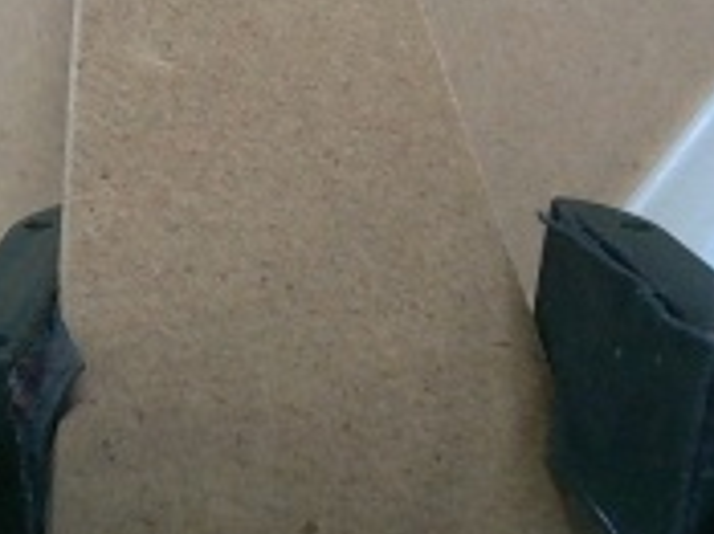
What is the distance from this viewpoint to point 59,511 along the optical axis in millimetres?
68

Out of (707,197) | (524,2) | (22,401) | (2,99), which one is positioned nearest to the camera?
(22,401)

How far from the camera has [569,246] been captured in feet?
0.281

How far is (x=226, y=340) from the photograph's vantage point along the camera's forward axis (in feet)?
0.254

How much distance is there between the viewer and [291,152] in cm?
8.8

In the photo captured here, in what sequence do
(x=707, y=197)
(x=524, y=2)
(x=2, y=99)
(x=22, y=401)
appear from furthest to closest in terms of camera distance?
(x=707, y=197), (x=524, y=2), (x=2, y=99), (x=22, y=401)

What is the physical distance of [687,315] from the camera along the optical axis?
0.238ft

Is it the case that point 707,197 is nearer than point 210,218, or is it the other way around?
point 210,218

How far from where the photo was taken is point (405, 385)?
8.1cm

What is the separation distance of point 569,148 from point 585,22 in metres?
0.025

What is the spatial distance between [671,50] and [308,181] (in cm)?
13.1

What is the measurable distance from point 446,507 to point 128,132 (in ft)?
0.148

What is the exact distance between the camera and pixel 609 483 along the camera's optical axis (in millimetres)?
80

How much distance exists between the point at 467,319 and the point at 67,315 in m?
0.037

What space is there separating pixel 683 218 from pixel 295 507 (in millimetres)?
144

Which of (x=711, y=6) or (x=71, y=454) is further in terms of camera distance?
(x=711, y=6)

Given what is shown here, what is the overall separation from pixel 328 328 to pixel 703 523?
0.034 meters

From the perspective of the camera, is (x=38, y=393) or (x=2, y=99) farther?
(x=2, y=99)

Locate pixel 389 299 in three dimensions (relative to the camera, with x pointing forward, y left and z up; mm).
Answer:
(84, -3, -3)

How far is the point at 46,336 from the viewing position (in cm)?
7.2

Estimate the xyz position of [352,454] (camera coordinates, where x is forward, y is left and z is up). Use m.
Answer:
(0.077, 0.001, -0.016)

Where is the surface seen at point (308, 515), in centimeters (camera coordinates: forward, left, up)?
(7.4, 0.4, -2.1)

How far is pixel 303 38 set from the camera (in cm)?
9.5
